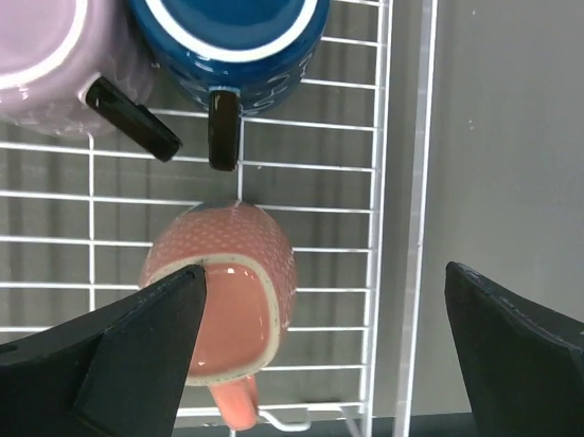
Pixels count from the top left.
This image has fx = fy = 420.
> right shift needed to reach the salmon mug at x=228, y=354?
No
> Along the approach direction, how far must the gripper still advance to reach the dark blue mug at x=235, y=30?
3.2 inches
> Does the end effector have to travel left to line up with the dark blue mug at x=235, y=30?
Yes
